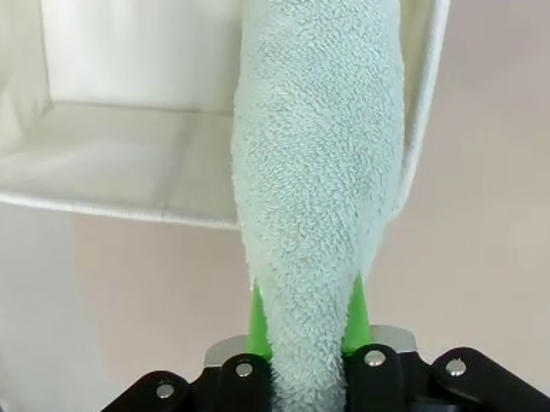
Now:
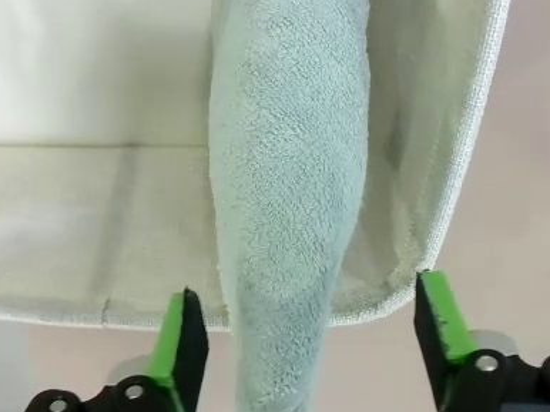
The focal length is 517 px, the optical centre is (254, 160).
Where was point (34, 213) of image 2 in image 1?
[114, 149]
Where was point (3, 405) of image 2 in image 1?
[37, 400]
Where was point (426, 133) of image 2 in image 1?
[405, 90]
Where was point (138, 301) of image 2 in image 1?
[189, 207]
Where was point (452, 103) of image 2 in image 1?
[418, 63]
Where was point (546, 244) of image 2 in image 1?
[544, 232]
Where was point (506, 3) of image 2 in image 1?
out of view
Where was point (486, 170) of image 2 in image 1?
[484, 155]
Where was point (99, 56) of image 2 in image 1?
[172, 39]
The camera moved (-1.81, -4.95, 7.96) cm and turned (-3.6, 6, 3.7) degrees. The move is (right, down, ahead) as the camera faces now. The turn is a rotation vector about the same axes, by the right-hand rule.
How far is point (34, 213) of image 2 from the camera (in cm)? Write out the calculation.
Same point in image 1: (114, 149)
Lens distortion: too large to triangulate
Depth by eye: about 25.6 cm
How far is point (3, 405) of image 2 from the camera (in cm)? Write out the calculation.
Same point in image 1: (37, 400)
Lens distortion: too large to triangulate
Depth by eye: about 197.3 cm
